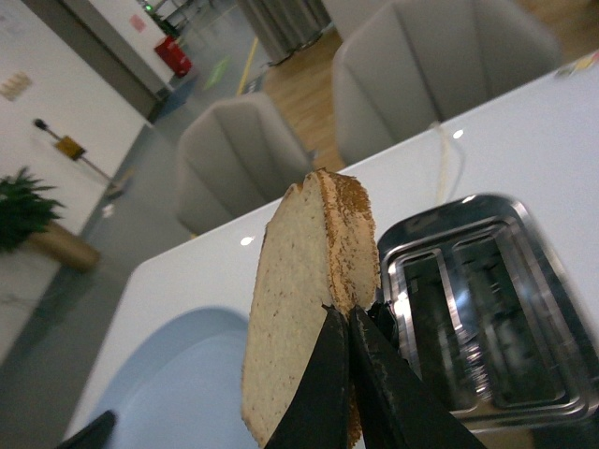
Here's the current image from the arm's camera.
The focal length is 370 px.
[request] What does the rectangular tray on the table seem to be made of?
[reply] Shiny metal
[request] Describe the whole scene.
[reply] A dark gripper holds a piece of food above a white table, with a shiny rectangular tray on one side and a pale blue round item on the other. Light grey chairs stand along the far side of the table. Behind them are a grey floor, a plant and a small red object near the wall.
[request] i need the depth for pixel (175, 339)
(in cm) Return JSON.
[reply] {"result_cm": 30.3}
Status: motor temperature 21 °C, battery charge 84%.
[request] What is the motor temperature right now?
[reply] The motor temperature is 21 °C.
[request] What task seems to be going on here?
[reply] Moving a slice of bread
